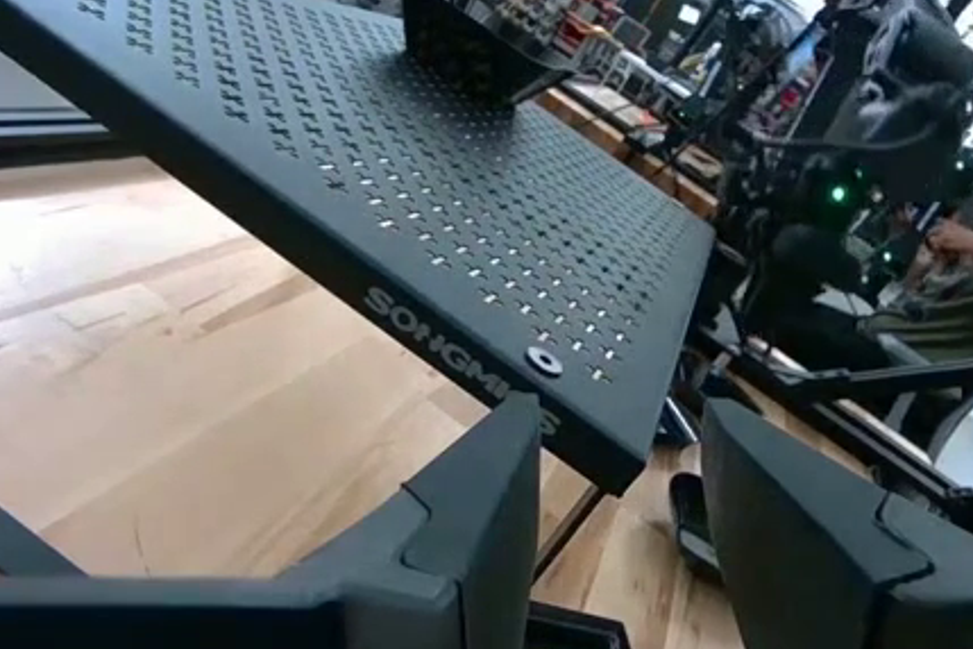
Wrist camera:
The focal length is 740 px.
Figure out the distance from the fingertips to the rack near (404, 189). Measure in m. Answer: 0.121
